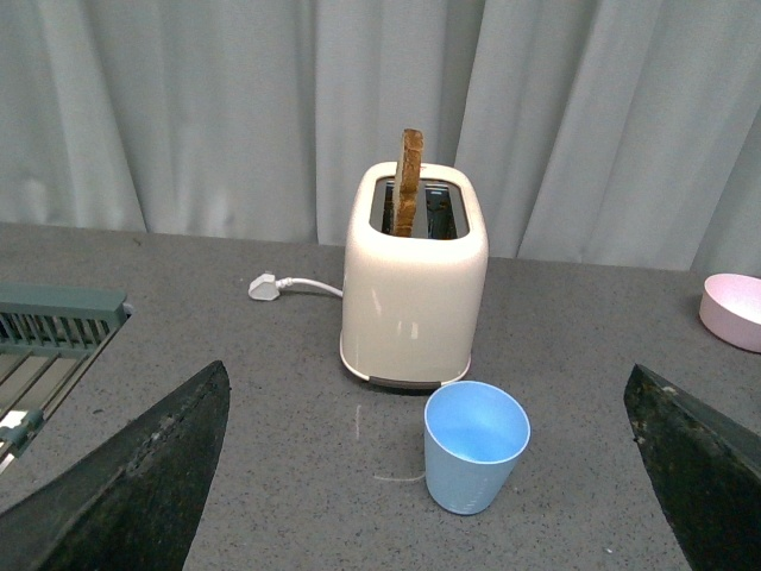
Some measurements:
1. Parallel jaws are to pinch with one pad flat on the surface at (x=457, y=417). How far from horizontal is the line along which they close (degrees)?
22°
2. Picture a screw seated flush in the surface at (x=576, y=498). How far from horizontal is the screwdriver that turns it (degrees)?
90°
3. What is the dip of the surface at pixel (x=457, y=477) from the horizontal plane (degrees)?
83°
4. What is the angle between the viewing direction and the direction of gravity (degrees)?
57°
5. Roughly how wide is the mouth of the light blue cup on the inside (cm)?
7.4 centimeters
